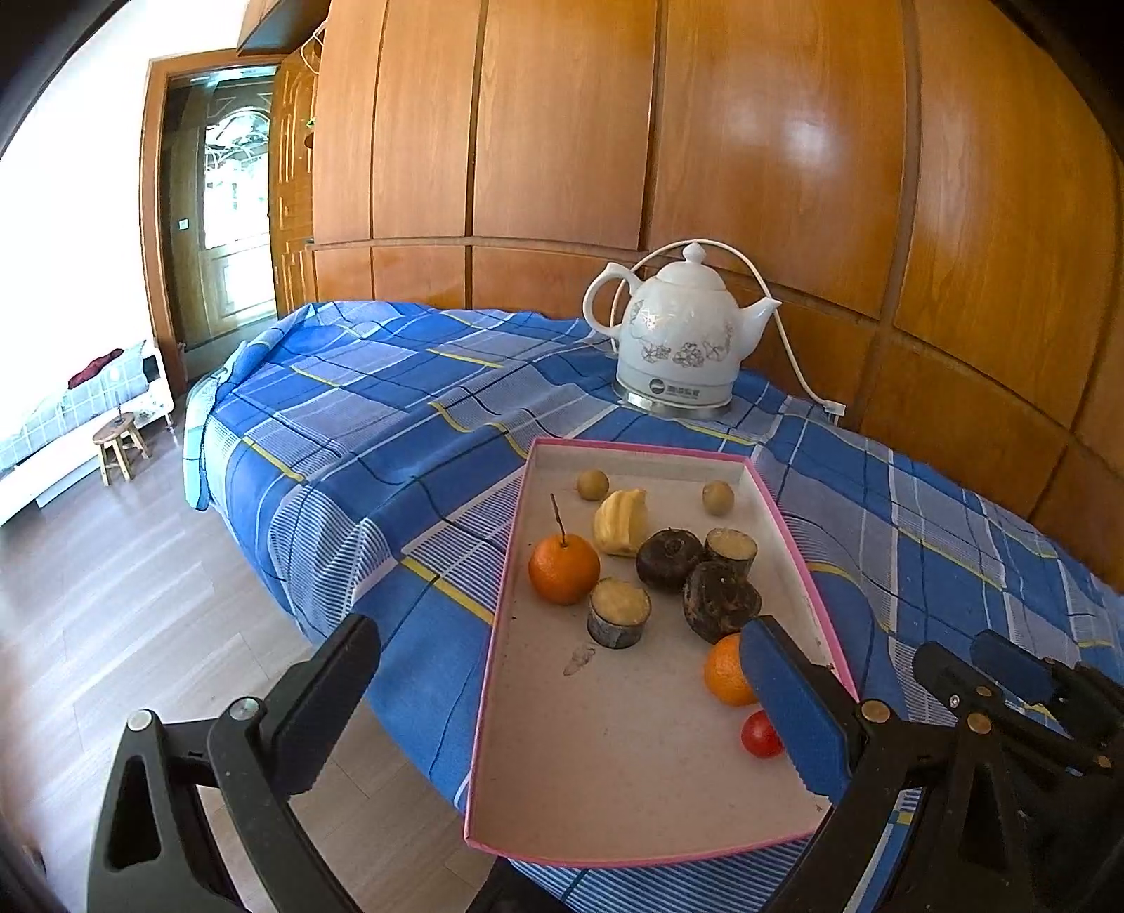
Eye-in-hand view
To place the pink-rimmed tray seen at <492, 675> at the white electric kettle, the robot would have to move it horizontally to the right in the image.
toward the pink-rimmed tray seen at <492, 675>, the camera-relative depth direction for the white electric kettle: closer
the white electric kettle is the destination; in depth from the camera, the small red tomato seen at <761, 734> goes farther
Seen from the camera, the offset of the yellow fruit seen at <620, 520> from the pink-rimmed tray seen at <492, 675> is 7 cm right, 7 cm up and 9 cm forward.
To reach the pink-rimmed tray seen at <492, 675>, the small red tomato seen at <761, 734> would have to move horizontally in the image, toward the left.
